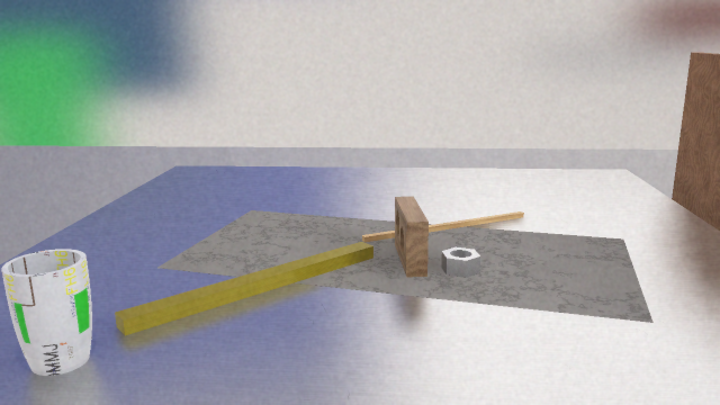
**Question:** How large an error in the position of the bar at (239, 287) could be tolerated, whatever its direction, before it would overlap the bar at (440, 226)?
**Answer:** 1.6in

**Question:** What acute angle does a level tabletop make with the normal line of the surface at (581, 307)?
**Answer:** 90 deg

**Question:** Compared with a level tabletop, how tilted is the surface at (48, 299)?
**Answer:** 89 deg

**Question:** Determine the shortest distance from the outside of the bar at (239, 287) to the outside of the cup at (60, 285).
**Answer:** 1.2in

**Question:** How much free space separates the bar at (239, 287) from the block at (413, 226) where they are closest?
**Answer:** 1.2in

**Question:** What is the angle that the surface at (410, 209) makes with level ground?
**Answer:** 0 deg

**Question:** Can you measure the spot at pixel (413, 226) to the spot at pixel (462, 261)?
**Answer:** 2.7in

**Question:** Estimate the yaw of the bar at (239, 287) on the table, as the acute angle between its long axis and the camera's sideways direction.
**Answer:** 40 deg

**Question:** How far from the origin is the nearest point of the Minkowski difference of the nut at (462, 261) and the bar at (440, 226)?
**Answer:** 4.5in

